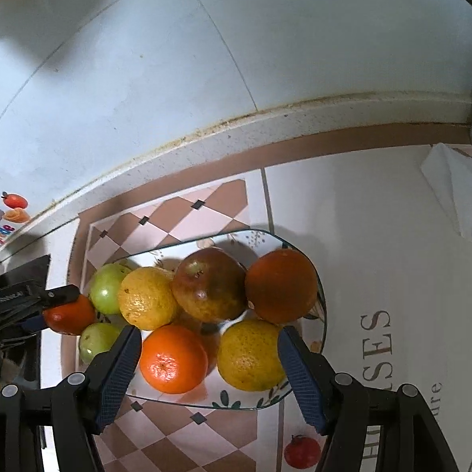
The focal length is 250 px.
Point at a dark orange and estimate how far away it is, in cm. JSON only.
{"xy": [282, 283], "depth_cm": 15.3}
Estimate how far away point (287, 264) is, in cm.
15.6
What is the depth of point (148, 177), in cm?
32.4
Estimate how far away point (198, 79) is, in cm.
19.4
